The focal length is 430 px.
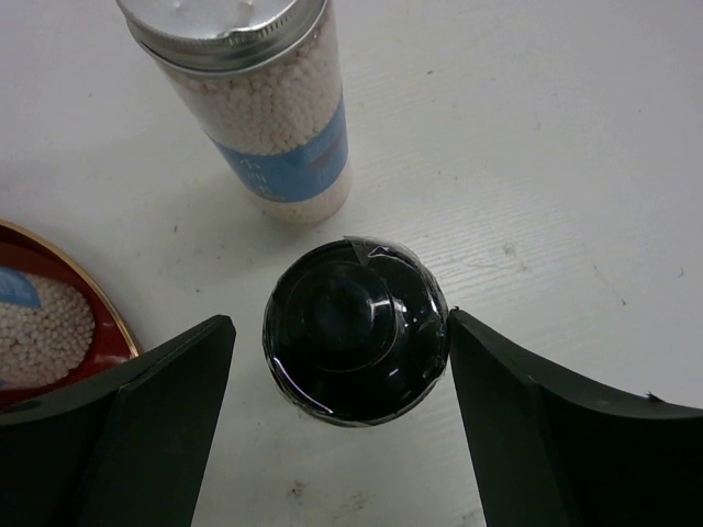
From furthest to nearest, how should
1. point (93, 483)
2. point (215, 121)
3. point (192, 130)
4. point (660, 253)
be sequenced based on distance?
point (192, 130)
point (660, 253)
point (215, 121)
point (93, 483)

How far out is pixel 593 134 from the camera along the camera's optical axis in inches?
10.09

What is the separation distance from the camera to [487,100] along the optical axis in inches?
10.37

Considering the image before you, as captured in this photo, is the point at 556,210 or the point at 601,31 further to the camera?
the point at 601,31

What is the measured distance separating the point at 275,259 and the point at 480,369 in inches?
6.20

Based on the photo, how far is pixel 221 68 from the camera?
11.6cm

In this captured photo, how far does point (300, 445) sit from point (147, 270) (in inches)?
5.17

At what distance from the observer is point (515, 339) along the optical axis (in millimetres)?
233

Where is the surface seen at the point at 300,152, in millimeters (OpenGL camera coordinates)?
(-21, 45, -168)

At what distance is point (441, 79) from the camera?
268 millimetres

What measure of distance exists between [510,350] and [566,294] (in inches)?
6.10

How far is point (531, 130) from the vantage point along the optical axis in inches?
10.17

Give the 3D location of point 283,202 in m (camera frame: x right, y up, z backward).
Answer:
(-0.034, 0.032, -0.213)

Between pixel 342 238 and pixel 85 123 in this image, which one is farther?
pixel 85 123

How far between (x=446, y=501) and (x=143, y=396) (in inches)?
7.16

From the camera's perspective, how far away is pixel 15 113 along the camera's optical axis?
0.901ft

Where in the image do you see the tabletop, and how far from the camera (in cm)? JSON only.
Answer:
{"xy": [549, 165], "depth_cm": 25.3}

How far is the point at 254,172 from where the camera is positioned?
18.0 cm
